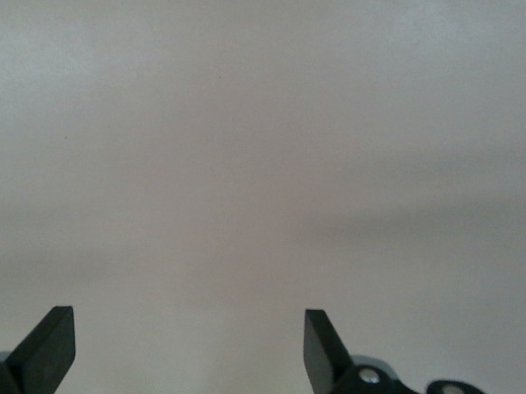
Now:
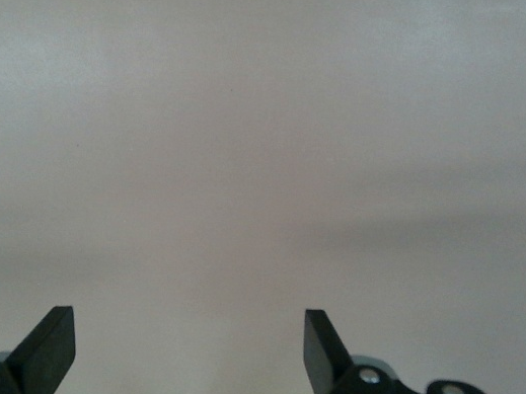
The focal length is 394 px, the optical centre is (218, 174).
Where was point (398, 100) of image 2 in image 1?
[390, 83]
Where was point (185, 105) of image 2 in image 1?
[173, 94]
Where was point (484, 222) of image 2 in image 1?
[481, 205]
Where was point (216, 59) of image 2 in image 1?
[202, 45]
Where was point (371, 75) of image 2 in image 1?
[361, 58]
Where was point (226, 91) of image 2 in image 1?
[214, 78]
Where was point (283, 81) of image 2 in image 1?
[271, 66]
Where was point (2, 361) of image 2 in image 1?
on the gripper
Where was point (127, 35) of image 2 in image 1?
[111, 24]
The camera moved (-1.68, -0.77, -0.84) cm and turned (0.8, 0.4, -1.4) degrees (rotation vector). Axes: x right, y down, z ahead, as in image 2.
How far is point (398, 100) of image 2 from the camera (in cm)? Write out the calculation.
Same point in image 1: (390, 83)
Lens distortion: small
Without the rotation = (390, 83) rotated by (-0.8, -0.4, 1.4) degrees = (388, 93)
Parallax in x = 388 - 398 = -10 px
Pixels from centre = 388 - 218 = 170 px
Depth = (focal length * move right - pixels from centre * move ahead) / parallax = (394 * (-1.68) - 170 * (-0.84)) / (-10) = (-661.92 - (-142.8)) / (-10) = -519.12 / (-10) = 51.9 cm
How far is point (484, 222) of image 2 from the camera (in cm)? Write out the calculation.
Same point in image 1: (481, 205)
Lens distortion: small
Without the rotation = (481, 205) rotated by (-0.8, -0.4, 1.4) degrees = (476, 217)
Parallax in x = 476 - 484 = -8 px, too small to triangulate
Estimated depth ~ 53.8 cm
